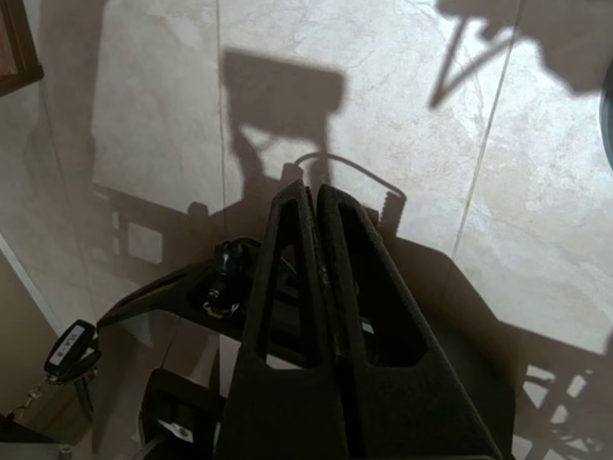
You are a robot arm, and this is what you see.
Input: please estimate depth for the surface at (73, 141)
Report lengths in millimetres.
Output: 794 mm
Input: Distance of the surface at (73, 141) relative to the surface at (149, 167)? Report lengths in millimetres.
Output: 141 mm
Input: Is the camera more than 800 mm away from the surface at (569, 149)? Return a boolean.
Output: false
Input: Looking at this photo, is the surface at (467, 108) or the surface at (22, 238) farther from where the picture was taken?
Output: the surface at (22, 238)
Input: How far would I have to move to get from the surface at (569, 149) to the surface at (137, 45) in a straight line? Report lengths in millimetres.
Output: 501 mm
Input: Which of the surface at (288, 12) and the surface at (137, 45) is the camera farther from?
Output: the surface at (137, 45)
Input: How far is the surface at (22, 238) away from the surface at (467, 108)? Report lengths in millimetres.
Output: 864 mm
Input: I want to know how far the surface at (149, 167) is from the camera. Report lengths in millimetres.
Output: 758 mm
